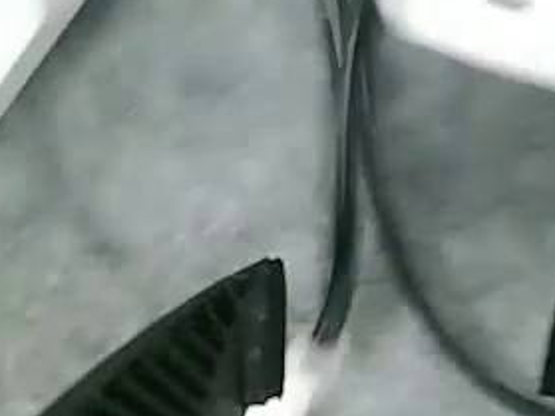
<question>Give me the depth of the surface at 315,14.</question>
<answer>Roughly 141mm from the viewpoint.</answer>
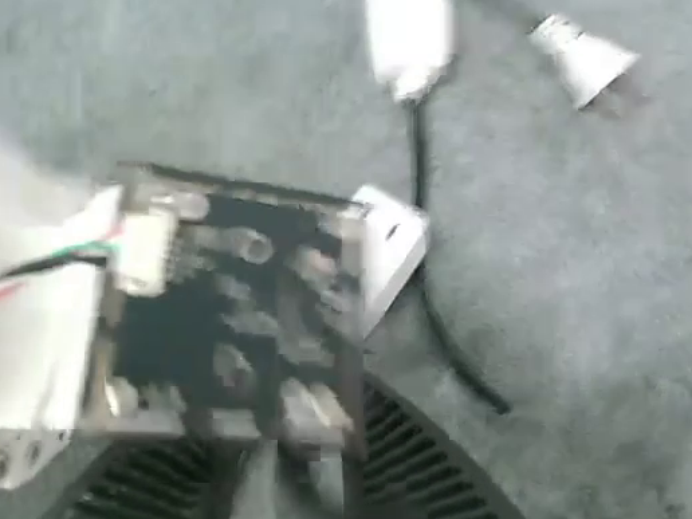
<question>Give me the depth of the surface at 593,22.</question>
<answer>Roughly 259mm from the viewpoint.</answer>
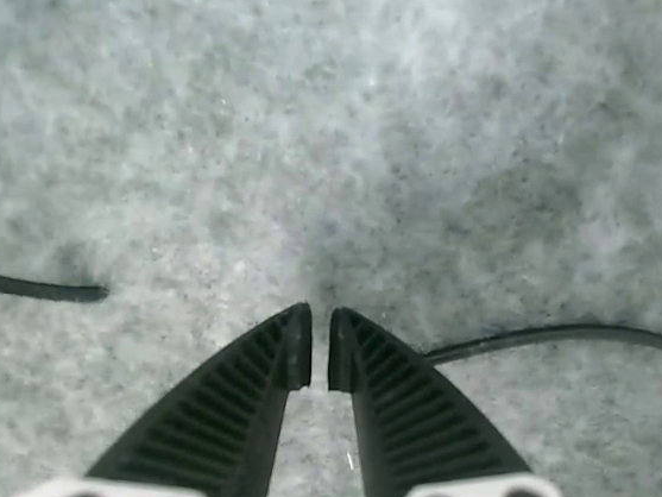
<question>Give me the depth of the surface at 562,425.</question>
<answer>Roughly 134mm from the viewpoint.</answer>
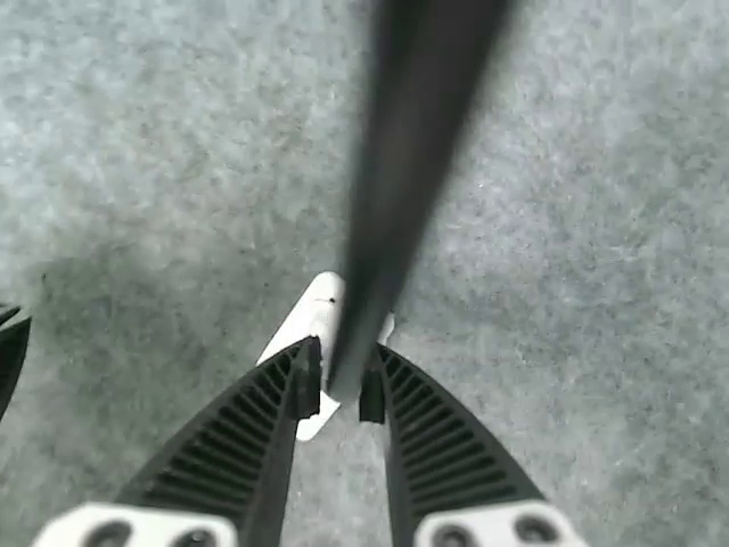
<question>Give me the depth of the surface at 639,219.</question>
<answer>Roughly 179mm from the viewpoint.</answer>
